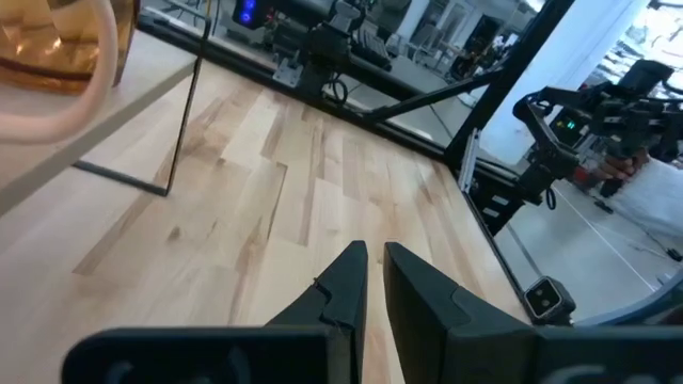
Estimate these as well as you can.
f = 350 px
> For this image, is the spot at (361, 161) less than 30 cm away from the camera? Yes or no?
No.
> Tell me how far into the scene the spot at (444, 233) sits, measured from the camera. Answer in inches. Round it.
Estimated at 21 in.
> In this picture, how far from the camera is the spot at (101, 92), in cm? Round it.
11 cm.
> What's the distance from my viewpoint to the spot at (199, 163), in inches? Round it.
Maybe 15 in.
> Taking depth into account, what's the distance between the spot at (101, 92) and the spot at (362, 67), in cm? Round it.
Roughly 91 cm.
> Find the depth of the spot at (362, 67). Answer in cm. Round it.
It's roughly 95 cm from the lens.
